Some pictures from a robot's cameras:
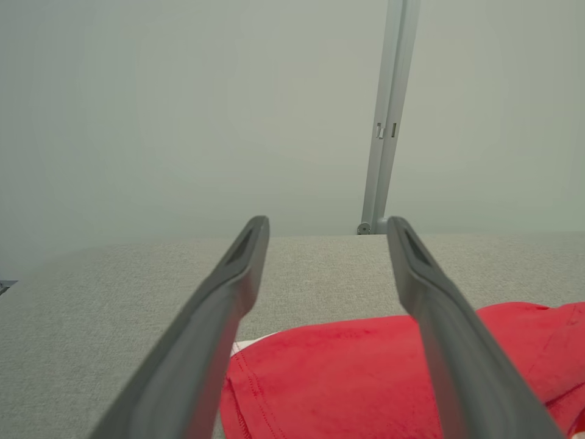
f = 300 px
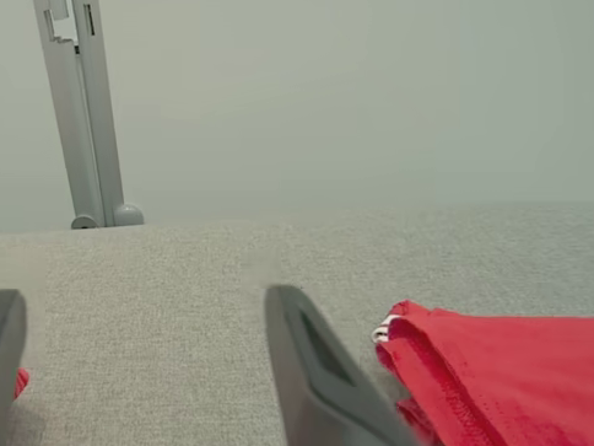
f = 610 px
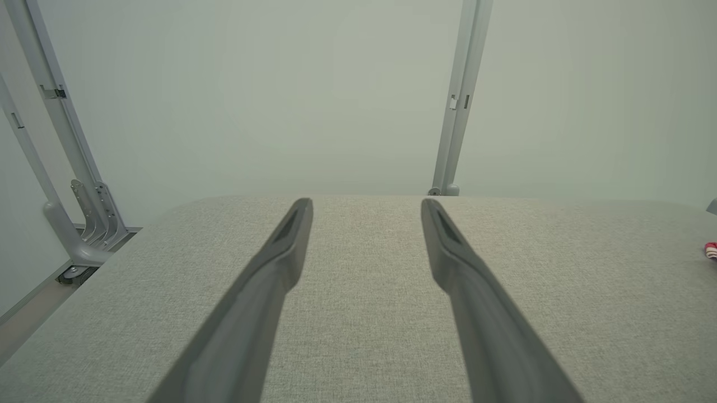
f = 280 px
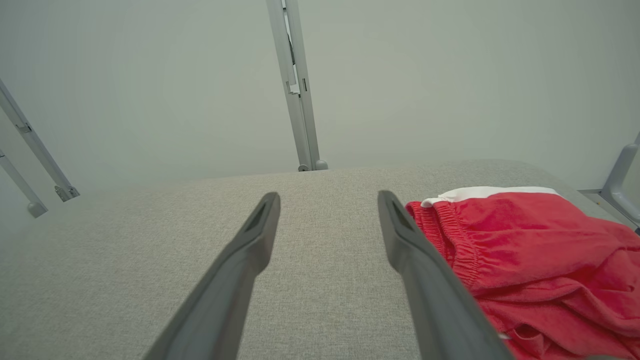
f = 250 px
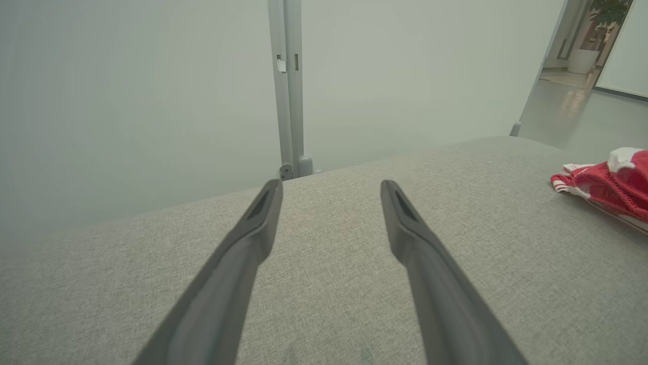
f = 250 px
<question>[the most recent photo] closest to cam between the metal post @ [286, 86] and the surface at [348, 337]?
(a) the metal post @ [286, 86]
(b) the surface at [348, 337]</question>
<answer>(b) the surface at [348, 337]</answer>
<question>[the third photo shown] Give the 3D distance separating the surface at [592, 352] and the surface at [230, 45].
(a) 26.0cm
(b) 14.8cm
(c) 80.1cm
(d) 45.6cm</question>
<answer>(c) 80.1cm</answer>
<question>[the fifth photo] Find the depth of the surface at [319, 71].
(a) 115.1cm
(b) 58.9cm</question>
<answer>(b) 58.9cm</answer>
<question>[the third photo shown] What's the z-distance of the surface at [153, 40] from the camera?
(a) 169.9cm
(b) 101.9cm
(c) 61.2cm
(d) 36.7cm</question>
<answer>(c) 61.2cm</answer>
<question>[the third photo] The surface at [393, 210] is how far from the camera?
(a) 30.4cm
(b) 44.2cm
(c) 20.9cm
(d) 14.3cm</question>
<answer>(b) 44.2cm</answer>
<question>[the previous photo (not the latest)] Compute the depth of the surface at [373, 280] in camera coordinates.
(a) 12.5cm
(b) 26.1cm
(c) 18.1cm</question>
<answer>(b) 26.1cm</answer>
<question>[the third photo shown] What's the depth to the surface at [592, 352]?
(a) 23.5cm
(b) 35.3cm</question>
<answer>(a) 23.5cm</answer>
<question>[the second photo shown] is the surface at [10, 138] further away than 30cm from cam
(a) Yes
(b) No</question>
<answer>(a) Yes</answer>
